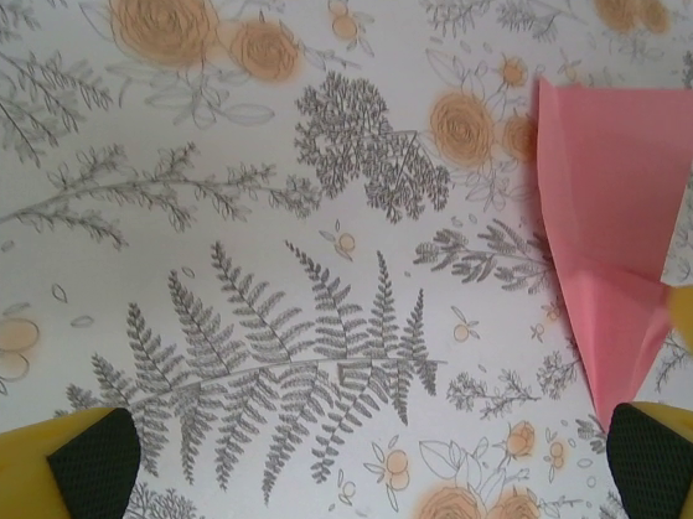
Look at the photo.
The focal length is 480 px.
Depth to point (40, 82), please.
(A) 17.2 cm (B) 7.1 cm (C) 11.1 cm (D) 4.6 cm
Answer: (A)
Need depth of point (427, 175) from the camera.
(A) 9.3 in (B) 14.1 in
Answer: (A)
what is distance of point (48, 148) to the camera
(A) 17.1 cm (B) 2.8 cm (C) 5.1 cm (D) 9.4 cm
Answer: (A)
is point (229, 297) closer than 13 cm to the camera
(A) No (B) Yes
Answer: (A)
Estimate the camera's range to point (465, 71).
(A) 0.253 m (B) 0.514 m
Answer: (A)
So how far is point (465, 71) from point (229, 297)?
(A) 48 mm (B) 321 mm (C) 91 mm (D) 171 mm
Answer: (D)
